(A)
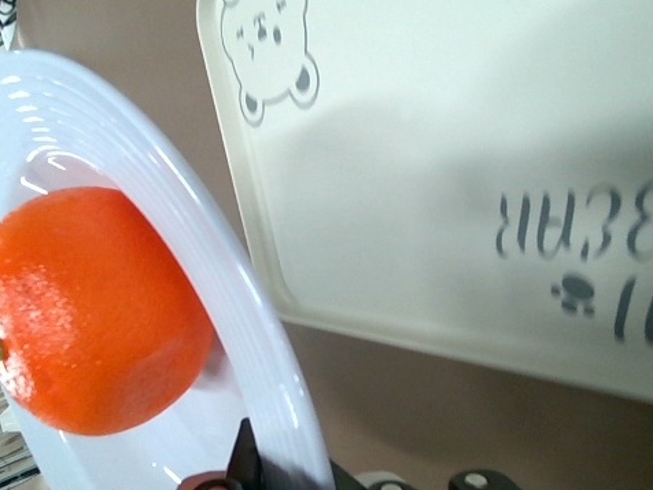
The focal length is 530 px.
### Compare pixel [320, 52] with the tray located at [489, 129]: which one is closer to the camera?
The tray located at [489, 129].

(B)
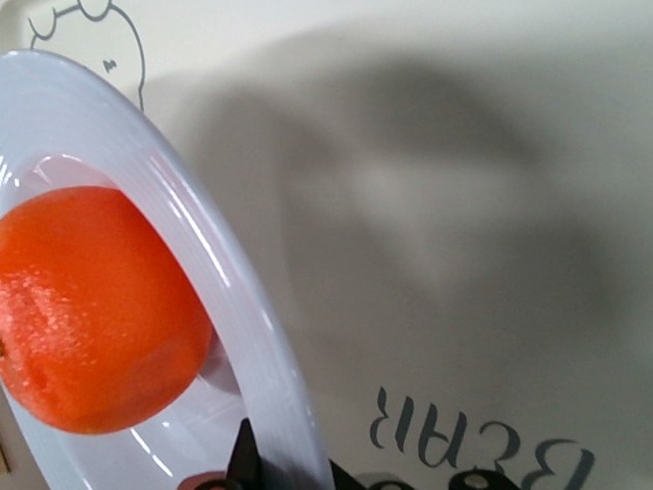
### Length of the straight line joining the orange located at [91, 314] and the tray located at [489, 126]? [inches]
4.8 inches.

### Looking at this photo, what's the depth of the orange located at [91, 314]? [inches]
5.5 inches.

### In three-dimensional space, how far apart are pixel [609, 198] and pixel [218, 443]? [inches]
6.5 inches.

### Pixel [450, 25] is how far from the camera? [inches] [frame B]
5.9 inches.

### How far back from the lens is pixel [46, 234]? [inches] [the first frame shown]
6.0 inches.

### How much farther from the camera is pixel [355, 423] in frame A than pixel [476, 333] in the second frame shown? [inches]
9.4 inches.

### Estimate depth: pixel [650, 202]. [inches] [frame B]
5.2 inches.

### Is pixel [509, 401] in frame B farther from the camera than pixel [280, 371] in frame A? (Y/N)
Y.

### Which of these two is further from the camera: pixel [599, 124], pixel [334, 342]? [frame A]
Pixel [334, 342].

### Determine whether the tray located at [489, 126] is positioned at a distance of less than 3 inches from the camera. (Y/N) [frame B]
N.

